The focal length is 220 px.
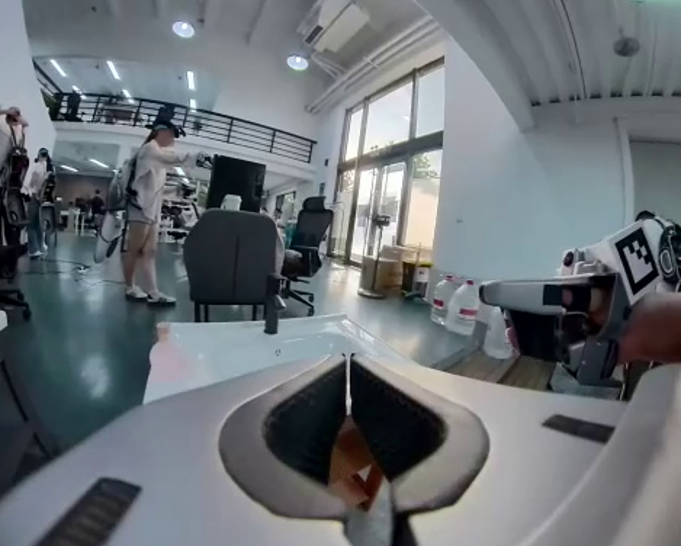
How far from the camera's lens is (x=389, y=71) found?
3609 millimetres

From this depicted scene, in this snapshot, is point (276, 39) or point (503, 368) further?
point (276, 39)

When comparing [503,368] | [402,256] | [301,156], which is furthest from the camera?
[301,156]

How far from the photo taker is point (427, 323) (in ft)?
7.28

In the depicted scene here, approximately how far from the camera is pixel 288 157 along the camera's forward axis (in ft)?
18.82

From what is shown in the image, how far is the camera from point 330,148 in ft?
17.94

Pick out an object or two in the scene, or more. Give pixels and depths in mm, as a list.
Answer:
- grey chair [230, 260]: 873 mm
- standing person [145, 211]: 1327 mm

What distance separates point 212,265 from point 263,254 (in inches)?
8.69

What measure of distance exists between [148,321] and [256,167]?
4.591ft

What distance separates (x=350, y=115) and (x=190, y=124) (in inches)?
181.52

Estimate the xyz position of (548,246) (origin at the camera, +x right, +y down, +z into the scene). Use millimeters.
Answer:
(2238, -210, 1819)

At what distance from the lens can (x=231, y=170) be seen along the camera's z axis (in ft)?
4.42

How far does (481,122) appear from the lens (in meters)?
2.25

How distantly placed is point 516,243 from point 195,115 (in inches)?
302.58

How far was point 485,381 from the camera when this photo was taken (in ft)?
4.47

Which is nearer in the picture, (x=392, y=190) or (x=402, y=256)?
(x=402, y=256)

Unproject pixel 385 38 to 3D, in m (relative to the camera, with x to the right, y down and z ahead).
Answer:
(1.011, -5.157, 3.161)

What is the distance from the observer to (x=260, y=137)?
532.7cm
